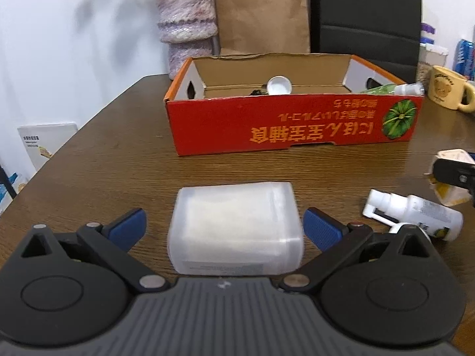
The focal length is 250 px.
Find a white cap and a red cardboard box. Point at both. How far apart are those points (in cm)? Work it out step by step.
White cap: at (279, 84), depth ~ 40.1 cm
Red cardboard box: at (214, 115), depth ~ 25.5 cm
Gap across the image ~ 12.6 cm
Depth gap = 40.1 - 25.5 = 14.6 cm
Straight-line distance = sqrt(gap across the image**2 + depth gap**2) = sqrt(12.6**2 + 14.6**2) = 19.3 cm
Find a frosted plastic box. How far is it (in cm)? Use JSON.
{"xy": [225, 230], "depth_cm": 14.3}
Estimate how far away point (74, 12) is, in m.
0.566
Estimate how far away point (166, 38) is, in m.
0.478
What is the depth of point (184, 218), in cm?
15.4
